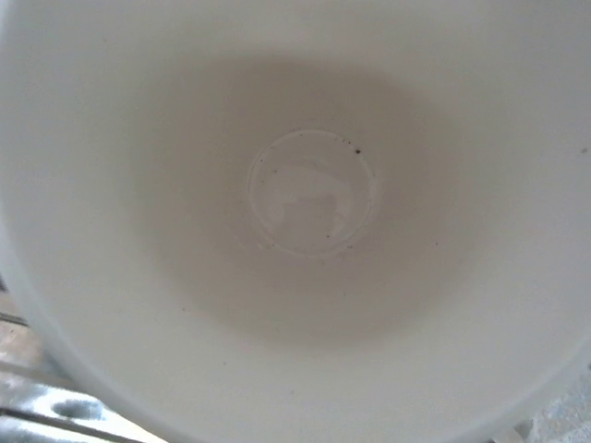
**So how far away from us is pixel (9, 340) in this picture? No need to be exact.**
7 inches

**Which one is farther, camera-wise: pixel (496, 391) or pixel (556, 407)?**
pixel (556, 407)

**What's the distance to pixel (17, 393) from the camera position? No need to be exact.**
7 inches

**Could you estimate how far pixel (32, 413) is from the camera? No need to be exact.**
7 inches

**How far away from the viewer does pixel (56, 386) sit? No need to be exact.**
7 inches

**what is distance between pixel (496, 391) and pixel (32, 344)
No need to be exact.**
9 inches

**Could you work out the distance between pixel (556, 407) and pixel (56, 386)? No need to be exact.**
11 inches

